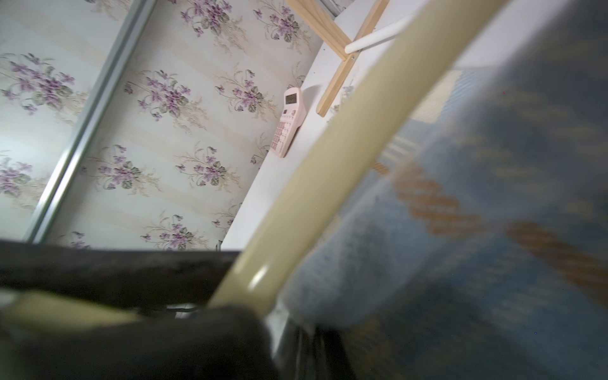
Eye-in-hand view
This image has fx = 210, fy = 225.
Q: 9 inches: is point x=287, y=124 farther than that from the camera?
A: Yes
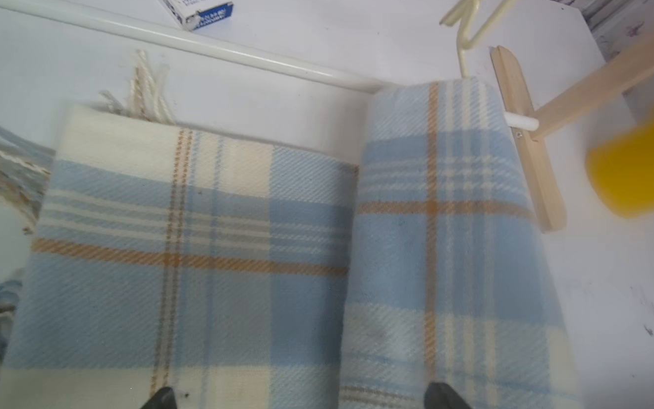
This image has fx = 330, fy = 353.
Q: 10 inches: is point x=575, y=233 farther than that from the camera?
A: Yes
